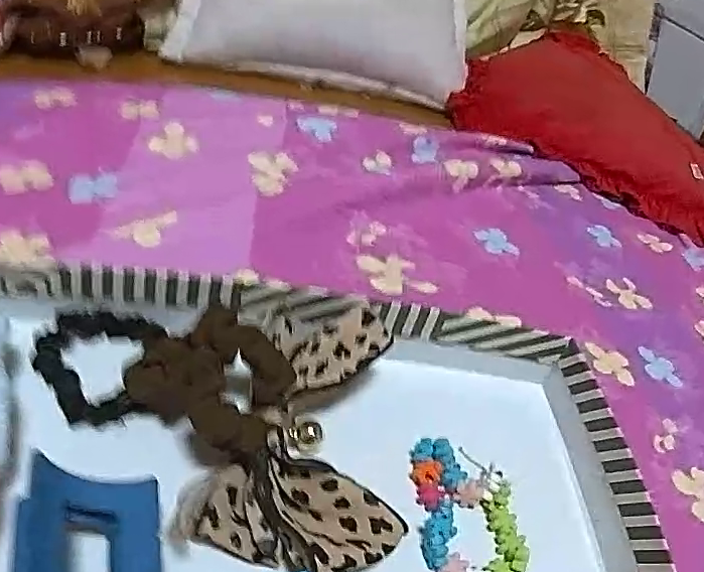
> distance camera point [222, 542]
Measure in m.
About 0.203 m.
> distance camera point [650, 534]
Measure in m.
About 0.234 m.
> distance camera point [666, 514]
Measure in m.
About 0.293 m.
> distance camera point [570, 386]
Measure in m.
About 0.316 m.
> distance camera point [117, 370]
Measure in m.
About 0.265 m.
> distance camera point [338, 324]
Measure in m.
About 0.275 m.
